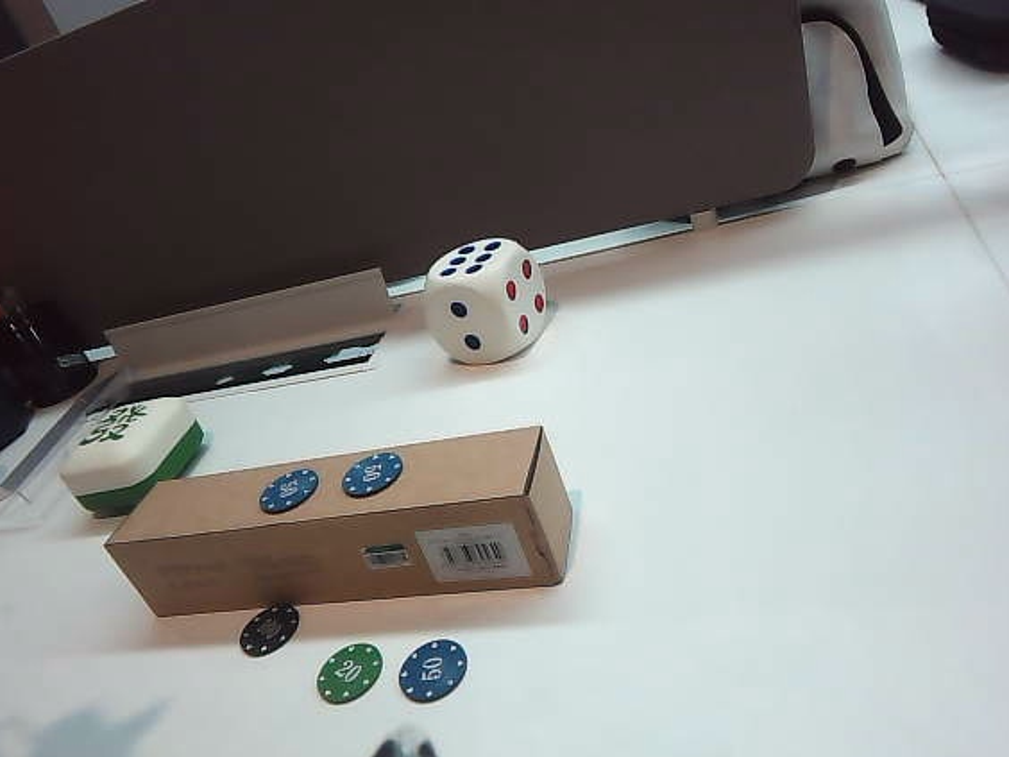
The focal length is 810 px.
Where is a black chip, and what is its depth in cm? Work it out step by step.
Pixel: (267, 630)
Opposite edges: (243, 651), (297, 608)
Span in pixels = √((297 − 243)² + (651 − 608)²) = 69 px
Real span ≈ 4.1 cm
Distance from the camera = focal length × real span / span in pixels = 810 × 4.1 / 69 = 48.1 cm
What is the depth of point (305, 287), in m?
0.87
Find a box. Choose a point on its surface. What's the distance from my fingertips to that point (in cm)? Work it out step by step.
Where the fingertips would meet: pixel (406, 744), depth ≈ 9.6 cm
Box: pixel (346, 530), depth ≈ 47.5 cm
Forward = object depth − fingertip depth = 47.5 − 9.6 = 37.9 cm
Right of the fingertips ≈ -7.1 cm
Down from the fingertips ≈ 2.3 cm
Straight-line distance = √(forward² + right² + down²) = √(37.9² + (-7.1)² + 2.3²) = 38.6 cm
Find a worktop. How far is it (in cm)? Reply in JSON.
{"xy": [830, 537], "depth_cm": 42.6}
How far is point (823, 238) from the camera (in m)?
0.69
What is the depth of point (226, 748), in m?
0.45
